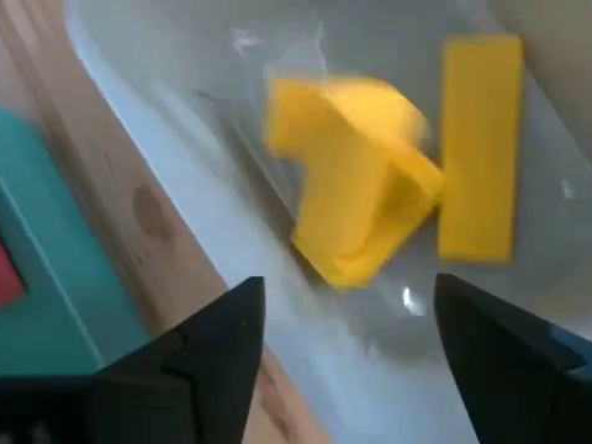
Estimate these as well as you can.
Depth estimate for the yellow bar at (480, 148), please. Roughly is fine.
~6 inches.
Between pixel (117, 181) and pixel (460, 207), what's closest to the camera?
Pixel (460, 207).
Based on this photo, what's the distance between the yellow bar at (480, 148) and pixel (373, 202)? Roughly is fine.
~2 inches.
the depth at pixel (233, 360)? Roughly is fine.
~3 inches.
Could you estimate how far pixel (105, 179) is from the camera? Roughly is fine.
~9 inches.
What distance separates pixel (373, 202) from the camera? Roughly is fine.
~6 inches.
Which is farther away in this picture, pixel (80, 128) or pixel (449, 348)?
Pixel (80, 128).
